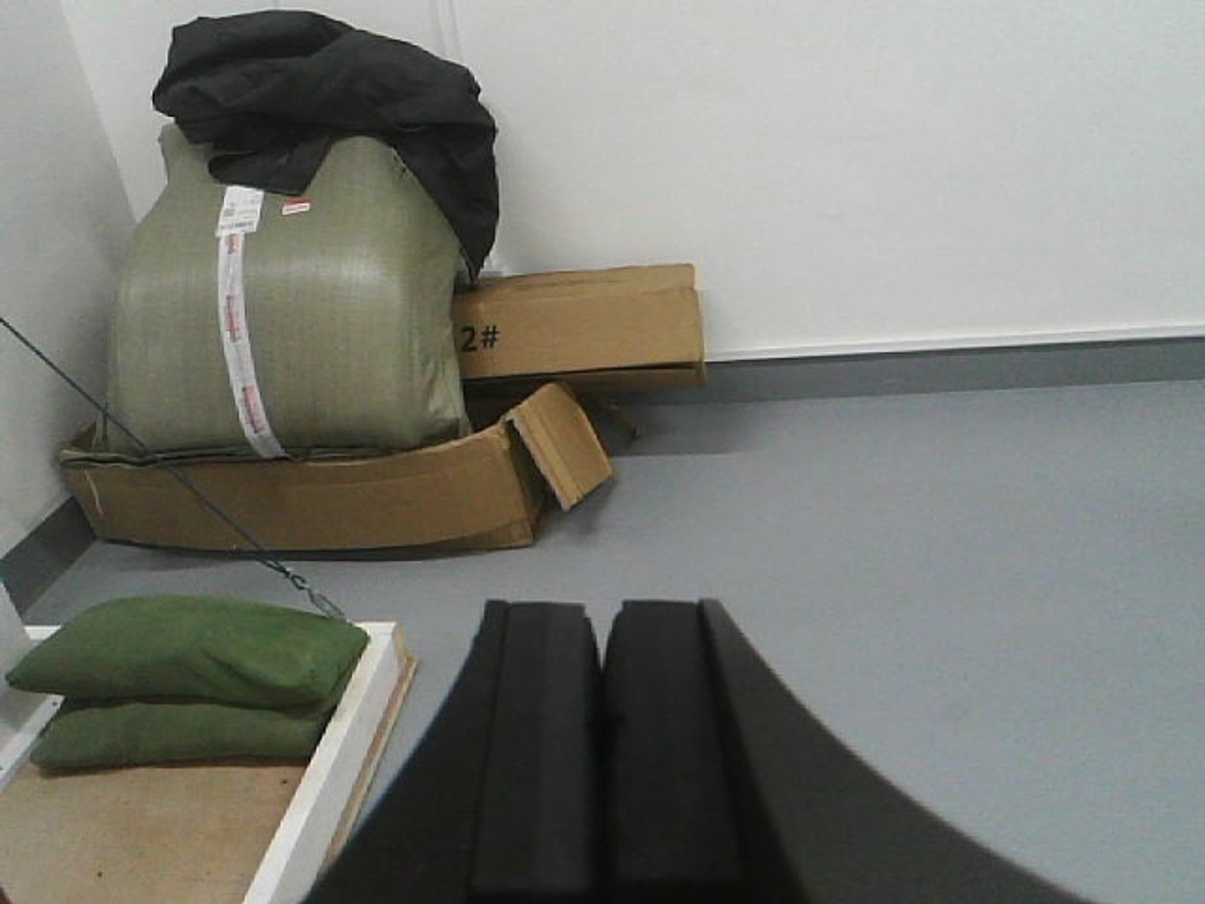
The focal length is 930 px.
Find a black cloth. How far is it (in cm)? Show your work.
Pixel: (330, 85)
Endpoints: (169, 57), (498, 180)
Size in the image = sqrt((498 - 169)^2 + (180 - 57)^2) = 351 px
Actual size ≈ 61.9 cm
Distance from the camera = focal length * actual size / size in the image = 930 * 61.9 / 351 = 164.0 cm
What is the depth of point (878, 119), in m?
1.819
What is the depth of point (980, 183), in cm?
185.6
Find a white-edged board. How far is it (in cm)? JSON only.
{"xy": [349, 756], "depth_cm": 123.4}
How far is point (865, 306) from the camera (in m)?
2.008
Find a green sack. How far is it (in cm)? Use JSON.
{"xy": [285, 311], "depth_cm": 155.0}
